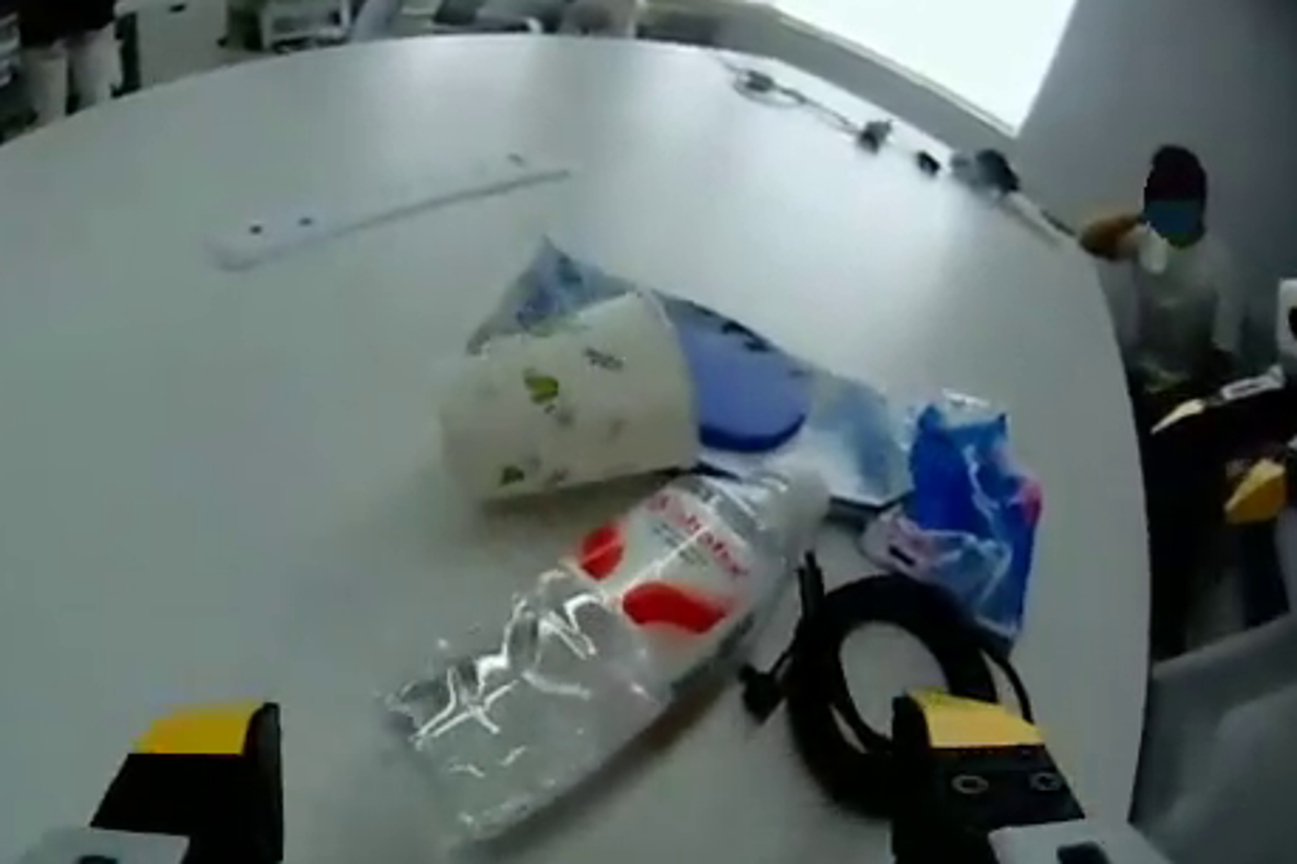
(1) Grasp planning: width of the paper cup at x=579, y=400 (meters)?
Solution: 0.055
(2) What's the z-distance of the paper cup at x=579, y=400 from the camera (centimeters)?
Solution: 19.1
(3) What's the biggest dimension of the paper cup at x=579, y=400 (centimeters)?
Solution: 8.1
